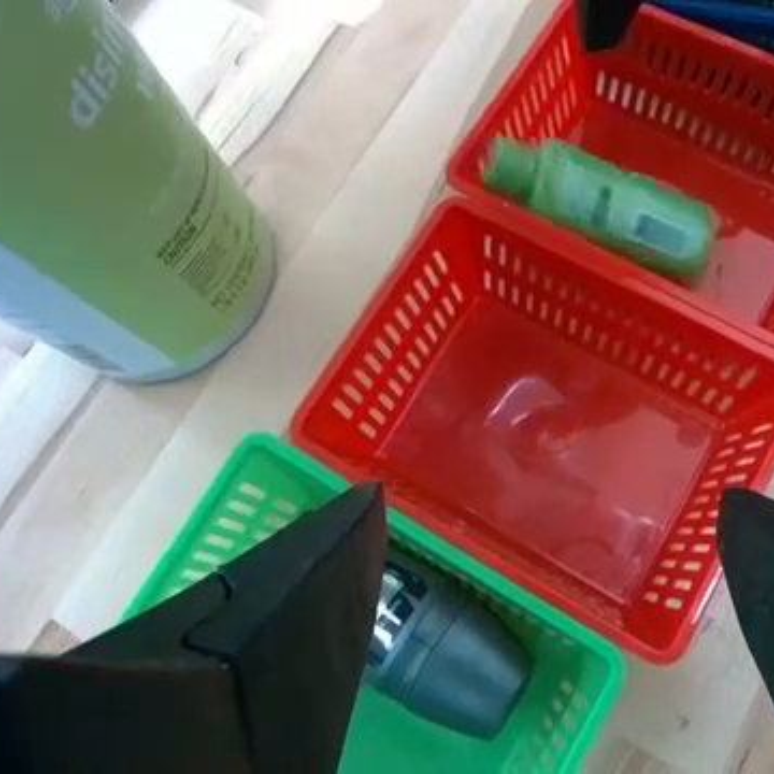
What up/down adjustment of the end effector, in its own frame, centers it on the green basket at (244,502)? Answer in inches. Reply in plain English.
The gripper's vertical error to the green basket at (244,502), expressed in its own frame, is 2.7 inches down.
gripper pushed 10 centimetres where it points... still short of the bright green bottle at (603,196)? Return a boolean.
true
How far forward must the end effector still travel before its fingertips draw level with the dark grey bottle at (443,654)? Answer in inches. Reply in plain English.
Looking down the gripper's axis, the fingertips are behind the dark grey bottle at (443,654) by 3.7 inches.
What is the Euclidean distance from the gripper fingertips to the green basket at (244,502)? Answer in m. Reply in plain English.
The gap from the gripper tips to the green basket at (244,502) is around 0.175 metres.
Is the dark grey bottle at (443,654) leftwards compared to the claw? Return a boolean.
true
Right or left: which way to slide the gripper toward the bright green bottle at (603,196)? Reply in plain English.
The bright green bottle at (603,196) lies to the gripper's right.
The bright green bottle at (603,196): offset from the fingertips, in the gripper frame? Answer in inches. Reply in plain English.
In the end effector's own frame, reaching the bright green bottle at (603,196) takes a move of 1.4 inches to the right, 1.3 inches up and 8.1 inches forward.
